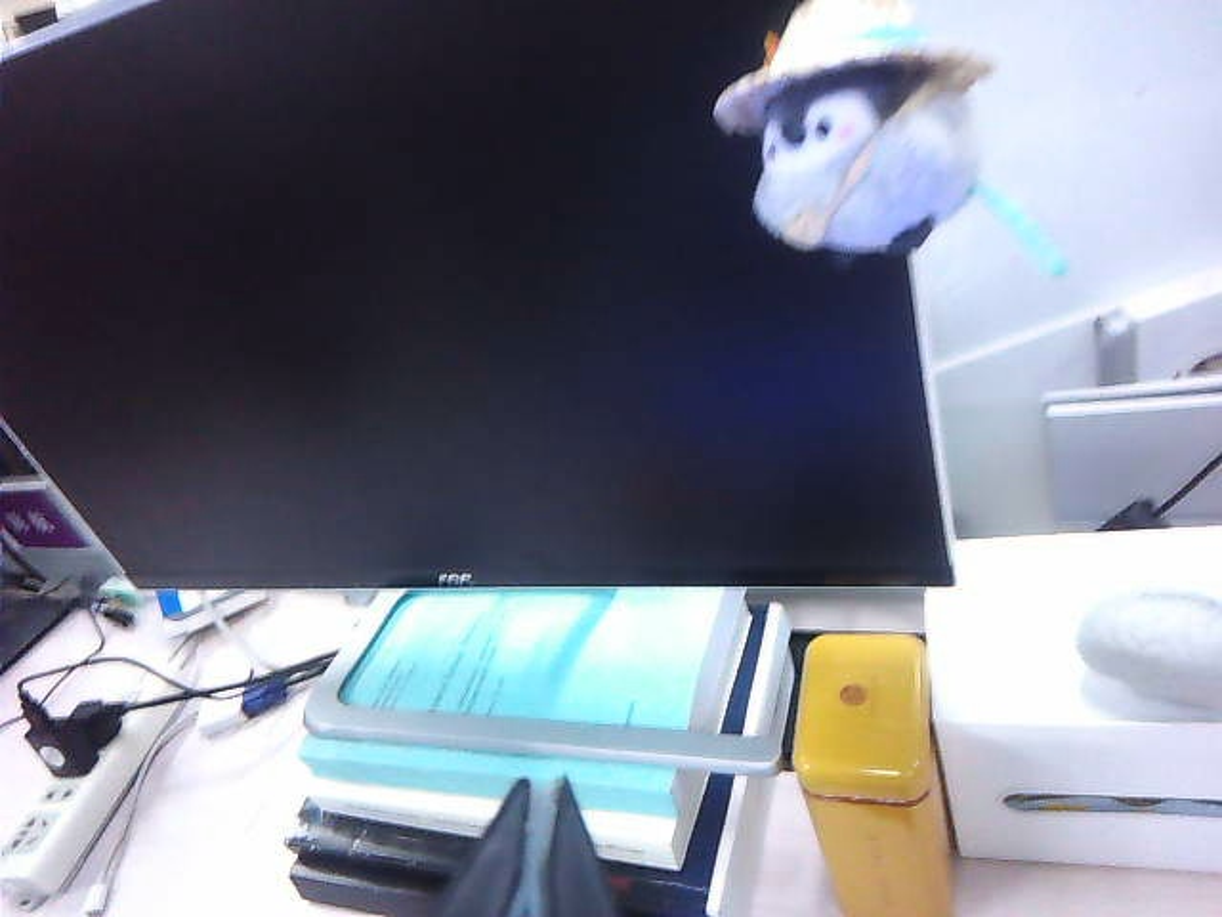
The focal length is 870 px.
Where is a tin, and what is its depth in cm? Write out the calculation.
Position in the image: (869, 763)
Opposite edges: (799, 786), (937, 768)
Size in the image = √((937 − 799)² + (786 − 768)²) = 139 px
Actual size ≈ 6.2 cm
Distance = focal length × actual size ÷ size in the image = 870 × 6.2 ÷ 139 = 38.8 cm
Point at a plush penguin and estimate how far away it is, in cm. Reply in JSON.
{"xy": [862, 136], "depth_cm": 22.6}
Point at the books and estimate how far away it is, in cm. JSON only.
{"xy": [554, 660], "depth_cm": 54.7}
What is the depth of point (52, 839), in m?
0.642
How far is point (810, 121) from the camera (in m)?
0.234
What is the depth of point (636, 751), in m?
0.467
